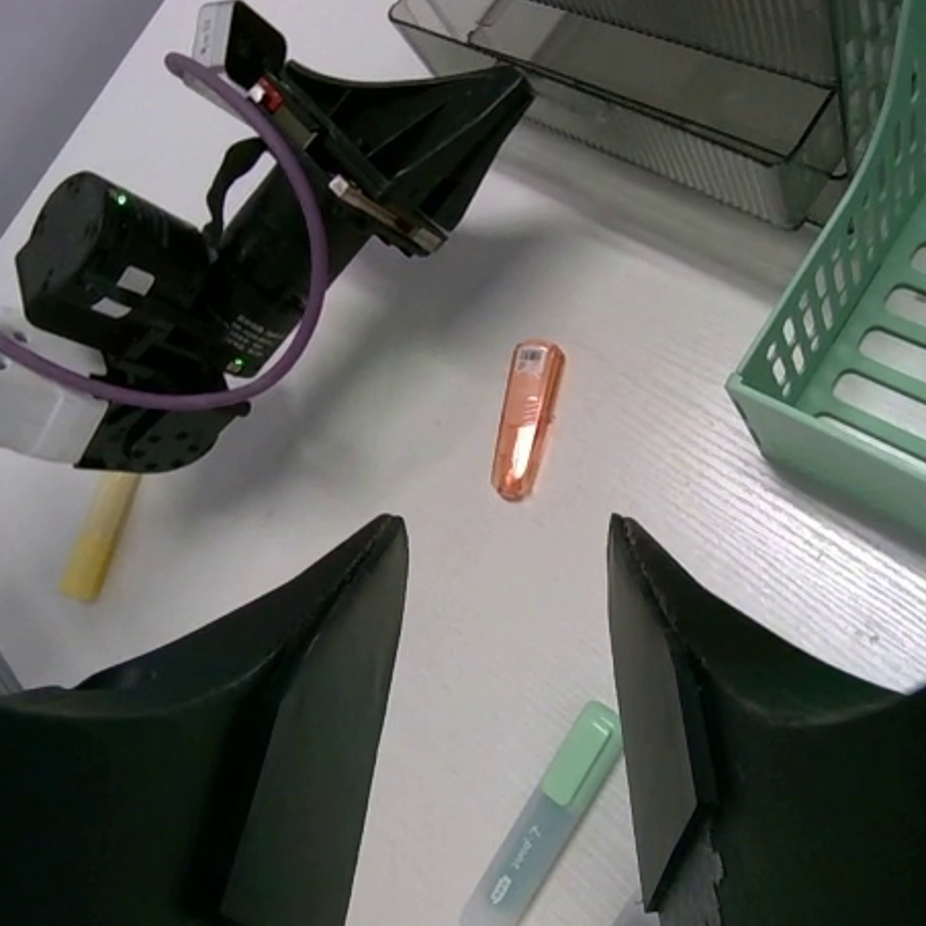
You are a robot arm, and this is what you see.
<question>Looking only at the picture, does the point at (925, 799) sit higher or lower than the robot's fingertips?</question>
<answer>lower</answer>
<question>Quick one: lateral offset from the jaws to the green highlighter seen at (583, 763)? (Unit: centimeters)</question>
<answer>2.5 centimeters to the right</answer>
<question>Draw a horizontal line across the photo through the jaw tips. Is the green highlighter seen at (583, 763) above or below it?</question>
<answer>below</answer>
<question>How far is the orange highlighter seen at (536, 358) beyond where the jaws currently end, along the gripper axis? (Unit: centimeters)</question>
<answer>about 22.5 centimeters</answer>
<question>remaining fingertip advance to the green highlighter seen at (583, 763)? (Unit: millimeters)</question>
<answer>about 33 millimeters</answer>
